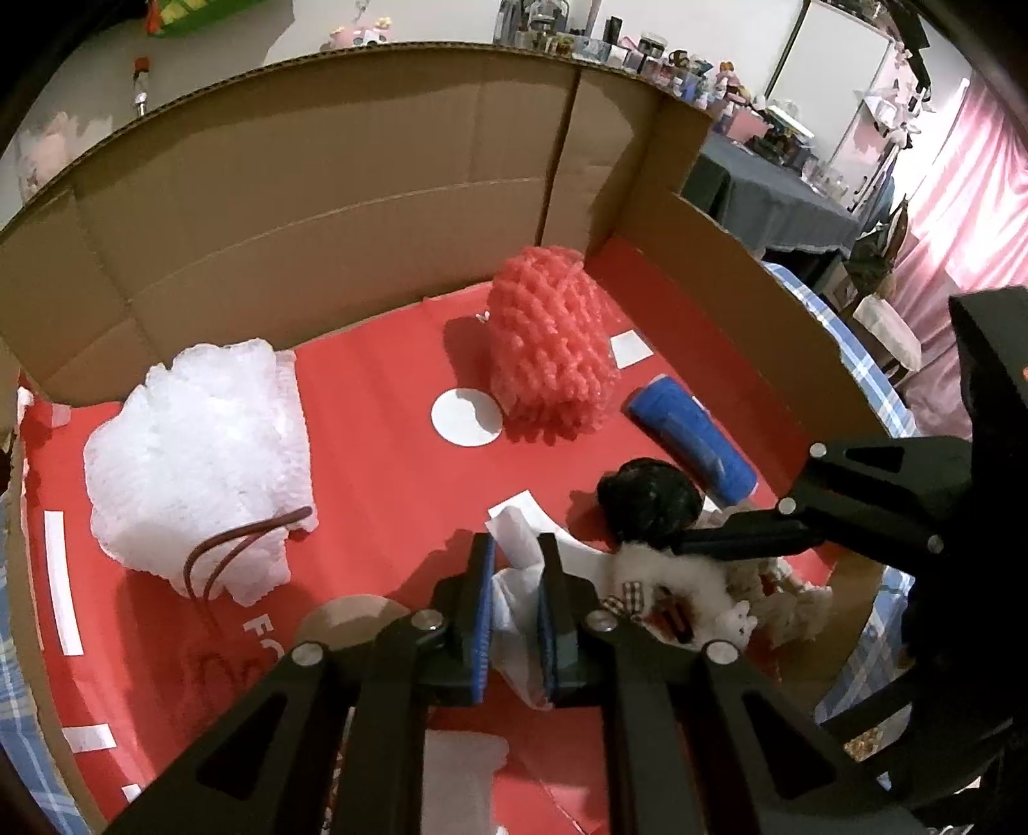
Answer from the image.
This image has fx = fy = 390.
Does moving the red knitted ball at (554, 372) a short way to the right in the image take it farther from the white tissue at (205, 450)?
yes
Suppose a toy car drives from the white tissue straight to the photo's left side. Does it have to cross the middle of the photo?
no
With depth measured from the camera, does `depth(the red knitted ball) > depth(the white tissue)` hold?
yes
